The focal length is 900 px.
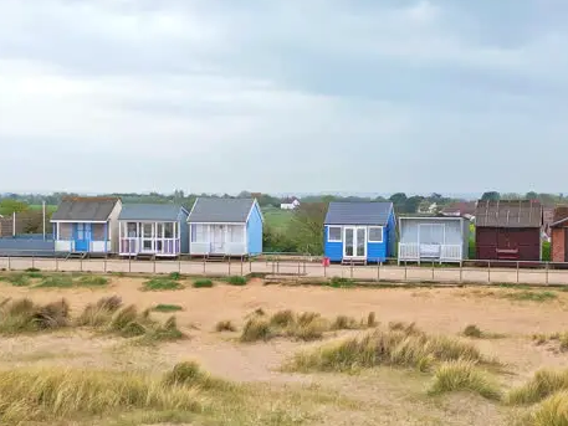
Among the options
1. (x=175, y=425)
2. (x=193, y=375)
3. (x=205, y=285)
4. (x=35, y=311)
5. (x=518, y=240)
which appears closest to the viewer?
(x=175, y=425)

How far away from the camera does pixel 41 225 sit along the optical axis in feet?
231

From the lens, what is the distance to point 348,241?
47.5 meters

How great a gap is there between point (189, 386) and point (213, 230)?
36004 millimetres

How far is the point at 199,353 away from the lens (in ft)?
65.6

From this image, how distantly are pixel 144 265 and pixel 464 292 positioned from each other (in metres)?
17.5

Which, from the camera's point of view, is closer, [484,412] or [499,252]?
[484,412]

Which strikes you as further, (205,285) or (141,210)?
(141,210)

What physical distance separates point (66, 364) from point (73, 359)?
93cm

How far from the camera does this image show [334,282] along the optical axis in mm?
37921

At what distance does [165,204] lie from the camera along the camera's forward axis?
170ft

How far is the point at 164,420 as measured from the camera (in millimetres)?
12533

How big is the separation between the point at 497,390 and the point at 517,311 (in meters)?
15.4

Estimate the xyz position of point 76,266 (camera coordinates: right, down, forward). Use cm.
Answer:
(-1032, 269, 4524)

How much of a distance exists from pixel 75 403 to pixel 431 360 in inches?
298

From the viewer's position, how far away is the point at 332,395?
14.9m

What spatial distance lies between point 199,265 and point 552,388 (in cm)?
3282

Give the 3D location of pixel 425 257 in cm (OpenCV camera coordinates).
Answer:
(738, 235, 4658)

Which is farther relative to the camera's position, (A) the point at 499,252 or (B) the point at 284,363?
(A) the point at 499,252

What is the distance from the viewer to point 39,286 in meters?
36.7

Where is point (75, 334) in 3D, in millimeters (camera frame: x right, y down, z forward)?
(-5099, 2992, 22211)

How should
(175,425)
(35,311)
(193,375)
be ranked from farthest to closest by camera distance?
(35,311), (193,375), (175,425)

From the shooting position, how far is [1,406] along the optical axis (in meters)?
12.5
